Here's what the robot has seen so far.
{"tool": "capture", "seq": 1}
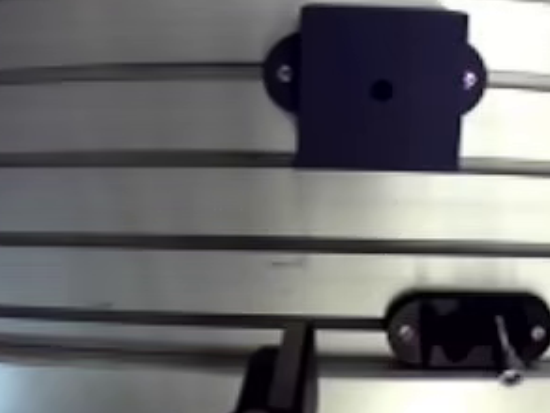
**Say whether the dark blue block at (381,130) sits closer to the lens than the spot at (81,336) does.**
yes

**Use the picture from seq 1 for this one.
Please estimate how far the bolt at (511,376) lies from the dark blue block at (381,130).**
A straight line from the bolt at (511,376) to the dark blue block at (381,130) would be 18.5 centimeters long.

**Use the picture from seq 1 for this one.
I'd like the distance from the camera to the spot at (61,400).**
By my estimate, the spot at (61,400) is 44.8 centimeters from the camera.

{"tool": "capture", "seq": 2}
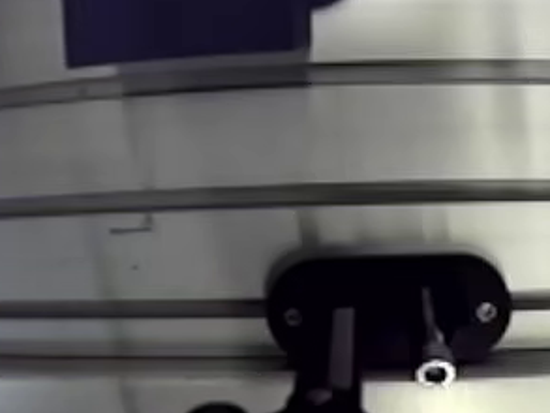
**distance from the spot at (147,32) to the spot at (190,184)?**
Measured in 3D, the distance from the spot at (147,32) to the spot at (190,184) is 9.6 centimeters.

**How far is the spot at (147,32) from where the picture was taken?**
The picture puts the spot at (147,32) at a depth of 21.8 centimeters.

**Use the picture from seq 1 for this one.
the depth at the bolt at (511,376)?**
The camera's distance to the bolt at (511,376) comes out to 40.7 centimeters.

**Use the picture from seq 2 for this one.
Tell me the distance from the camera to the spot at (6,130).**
The spot at (6,130) has a depth from the camera of 30.6 centimeters.

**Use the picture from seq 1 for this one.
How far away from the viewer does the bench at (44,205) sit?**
The camera is separated from the bench at (44,205) by 42.1 centimeters.

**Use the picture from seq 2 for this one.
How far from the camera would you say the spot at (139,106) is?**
The camera sees the spot at (139,106) at a depth of 29.7 centimeters.

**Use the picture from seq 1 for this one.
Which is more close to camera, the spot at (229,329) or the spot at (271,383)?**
Measured from the camera, the closer of the spot at (229,329) and the spot at (271,383) is the spot at (271,383).

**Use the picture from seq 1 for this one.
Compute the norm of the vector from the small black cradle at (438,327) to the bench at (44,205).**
Measured point to point, the small black cradle at (438,327) and the bench at (44,205) are 24.6 centimeters apart.

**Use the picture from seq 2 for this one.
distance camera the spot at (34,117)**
Seen from the camera, the spot at (34,117) lies at a depth of 30.3 centimeters.

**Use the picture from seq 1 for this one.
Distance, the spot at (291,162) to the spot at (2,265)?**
The estimated distance from the spot at (2,265) to the spot at (291,162) is 19.5 centimeters.

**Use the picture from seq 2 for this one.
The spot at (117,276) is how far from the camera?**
The camera's distance to the spot at (117,276) comes out to 31.8 centimeters.

